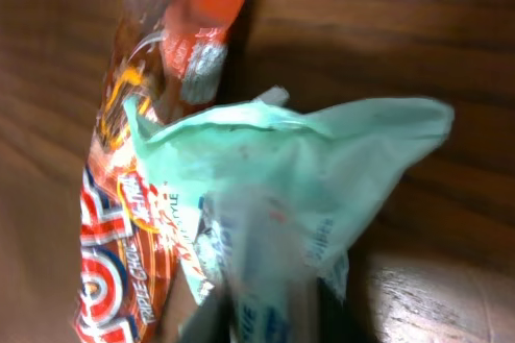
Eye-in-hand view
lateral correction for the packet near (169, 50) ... left
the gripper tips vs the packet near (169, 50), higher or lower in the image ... lower
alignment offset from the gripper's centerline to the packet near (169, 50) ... left: 3 cm, up: 7 cm
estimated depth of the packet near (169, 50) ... 9 cm
